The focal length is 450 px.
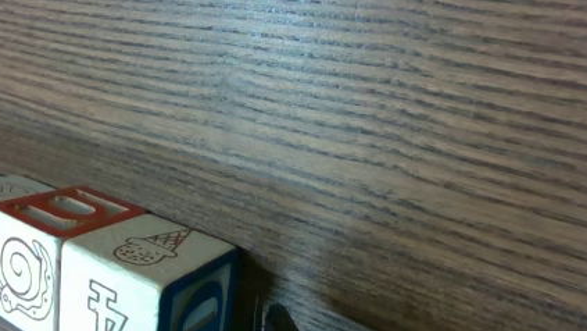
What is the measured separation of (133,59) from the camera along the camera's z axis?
0.12m

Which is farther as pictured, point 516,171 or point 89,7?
point 89,7

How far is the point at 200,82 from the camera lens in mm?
113

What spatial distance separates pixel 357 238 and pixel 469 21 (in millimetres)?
49

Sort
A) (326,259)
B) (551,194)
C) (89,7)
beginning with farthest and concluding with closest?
1. (89,7)
2. (326,259)
3. (551,194)

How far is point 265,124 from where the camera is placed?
0.350 ft

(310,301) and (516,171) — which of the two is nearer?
(516,171)

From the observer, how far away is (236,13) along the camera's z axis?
4.17 inches

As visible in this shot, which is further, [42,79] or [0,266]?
[42,79]

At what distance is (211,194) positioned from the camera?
116 millimetres

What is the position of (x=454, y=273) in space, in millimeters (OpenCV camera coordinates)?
(32, 22, 93)

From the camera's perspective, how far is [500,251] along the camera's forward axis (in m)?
0.09

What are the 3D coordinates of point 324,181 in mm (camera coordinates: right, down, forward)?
(7, 4, 102)

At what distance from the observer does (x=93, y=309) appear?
0.10 m

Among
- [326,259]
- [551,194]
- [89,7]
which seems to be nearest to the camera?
[551,194]

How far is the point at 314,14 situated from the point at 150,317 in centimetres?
7.2

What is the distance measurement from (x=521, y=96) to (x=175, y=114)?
0.262 feet

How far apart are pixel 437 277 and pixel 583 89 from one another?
4.4 cm

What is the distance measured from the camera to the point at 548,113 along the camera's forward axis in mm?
82

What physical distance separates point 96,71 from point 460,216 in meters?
0.10

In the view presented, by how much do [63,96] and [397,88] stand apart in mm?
103

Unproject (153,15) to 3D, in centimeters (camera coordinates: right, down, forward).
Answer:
(-3.7, -4.0, 11.7)

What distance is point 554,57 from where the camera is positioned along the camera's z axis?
0.265 ft
